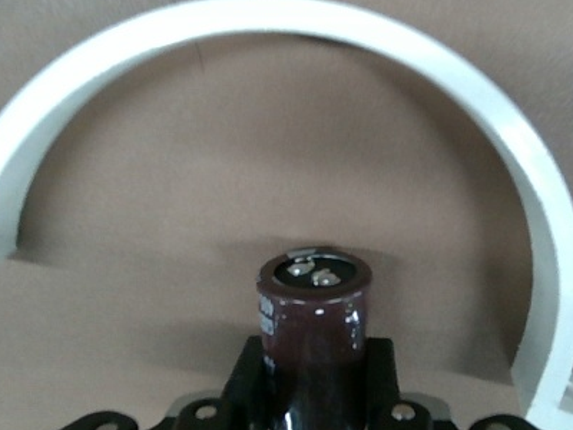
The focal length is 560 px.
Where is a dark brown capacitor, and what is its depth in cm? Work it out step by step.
Pixel: (315, 381)
Opposite edges: (270, 376), (364, 376)
Size in the image = 364 - 270 = 94 px
Real size ≈ 2.4 cm
Distance = focal length × real size / size in the image = 560 × 2.4 / 94 = 14.3 cm
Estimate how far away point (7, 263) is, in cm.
15.7
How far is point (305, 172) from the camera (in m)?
0.153
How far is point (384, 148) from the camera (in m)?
0.152
